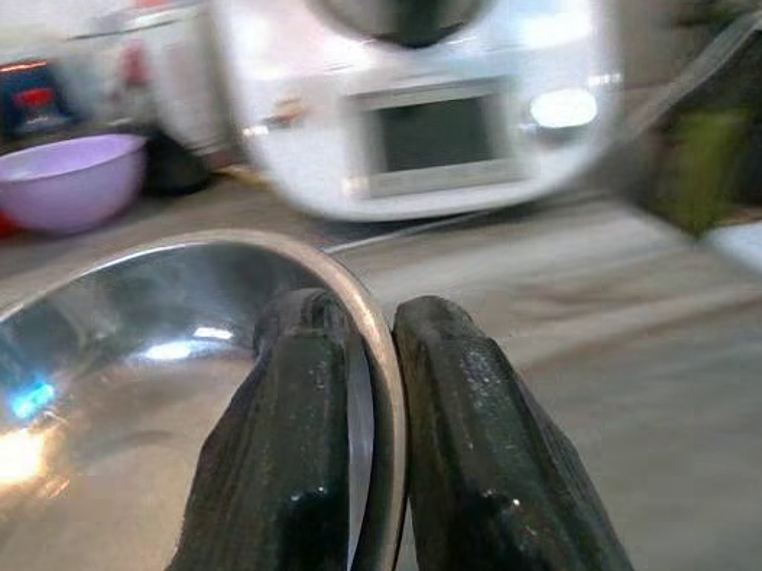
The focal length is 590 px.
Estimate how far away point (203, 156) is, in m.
0.577
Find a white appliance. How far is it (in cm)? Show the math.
Pixel: (367, 126)
Edge pixels: (230, 93), (618, 93)
Span in pixels = 618 - 230 = 388 px
True span: about 27.8 cm
Distance from the camera = focal length * true span / span in pixels = 590 * 27.8 / 388 = 42.3 cm
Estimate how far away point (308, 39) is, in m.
0.429
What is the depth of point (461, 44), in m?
0.410
